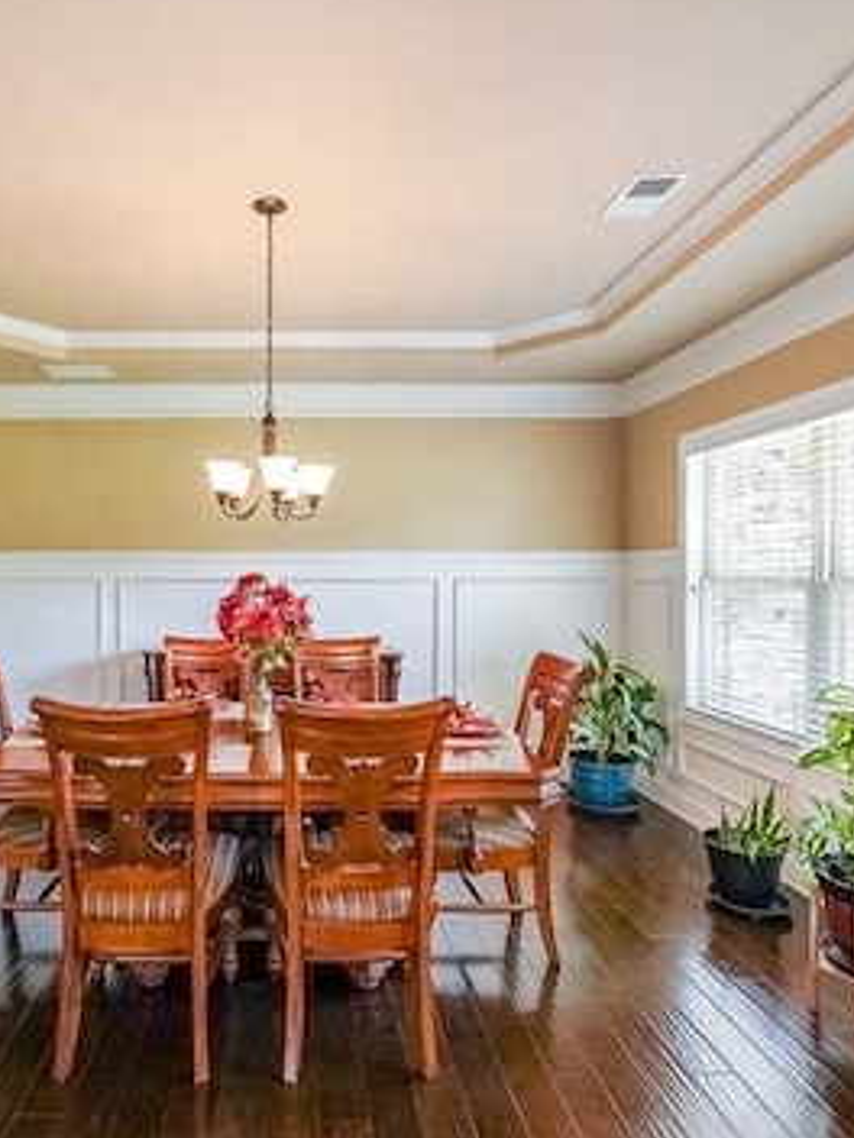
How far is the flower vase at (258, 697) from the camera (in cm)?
342.6
